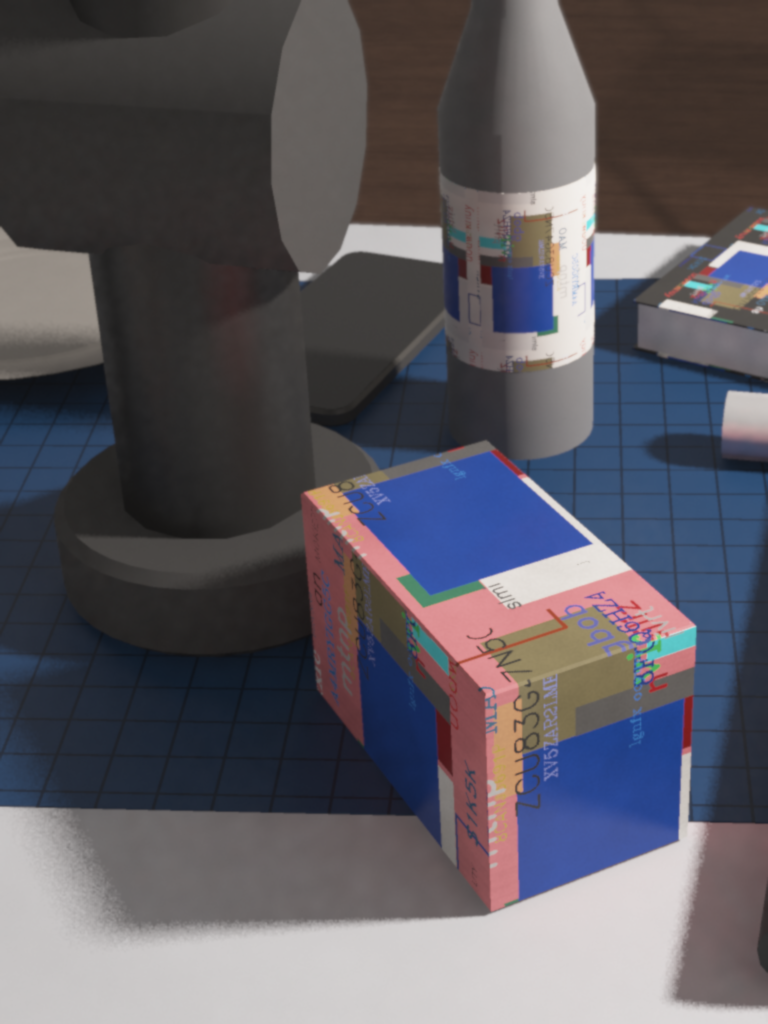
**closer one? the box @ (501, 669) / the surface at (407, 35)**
the box @ (501, 669)

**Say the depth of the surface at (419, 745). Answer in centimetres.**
57.2 cm

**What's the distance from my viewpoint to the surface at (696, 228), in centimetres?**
298.0 cm

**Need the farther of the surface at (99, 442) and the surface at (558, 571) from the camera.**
the surface at (99, 442)

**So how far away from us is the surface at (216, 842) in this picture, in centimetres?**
58.9 cm

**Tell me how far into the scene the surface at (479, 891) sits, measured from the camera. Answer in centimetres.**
55.9 cm

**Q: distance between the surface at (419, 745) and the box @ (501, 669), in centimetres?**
5.9 cm

